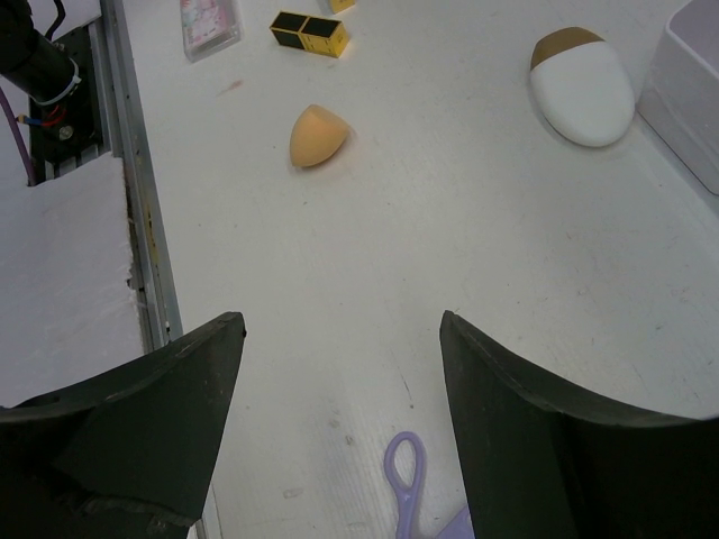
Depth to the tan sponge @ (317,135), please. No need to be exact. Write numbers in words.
Thirty-five centimetres

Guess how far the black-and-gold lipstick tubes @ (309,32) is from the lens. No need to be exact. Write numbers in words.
Forty-one centimetres

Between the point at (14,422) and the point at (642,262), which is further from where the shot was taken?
The point at (642,262)

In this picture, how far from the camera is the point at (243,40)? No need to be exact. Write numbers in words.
Forty-six centimetres

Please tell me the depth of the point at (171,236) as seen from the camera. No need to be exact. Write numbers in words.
Forty centimetres

